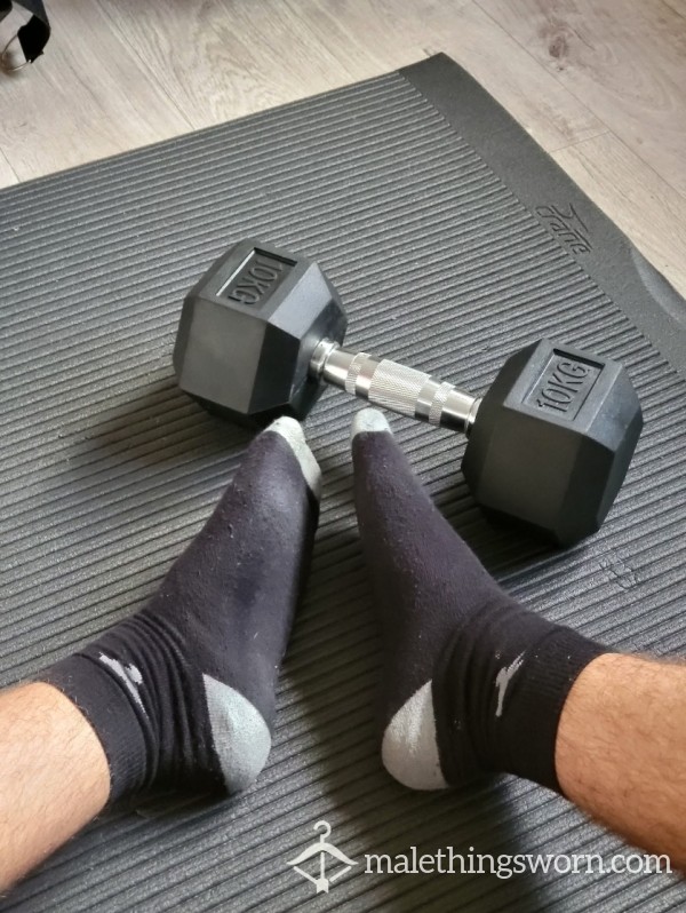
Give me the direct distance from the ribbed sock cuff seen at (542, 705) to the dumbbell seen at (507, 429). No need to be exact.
166 mm.
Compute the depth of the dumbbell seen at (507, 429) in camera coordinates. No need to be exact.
860 mm.
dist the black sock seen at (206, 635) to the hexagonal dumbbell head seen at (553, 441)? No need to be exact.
209 mm.
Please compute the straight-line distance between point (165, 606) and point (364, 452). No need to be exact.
154 mm.
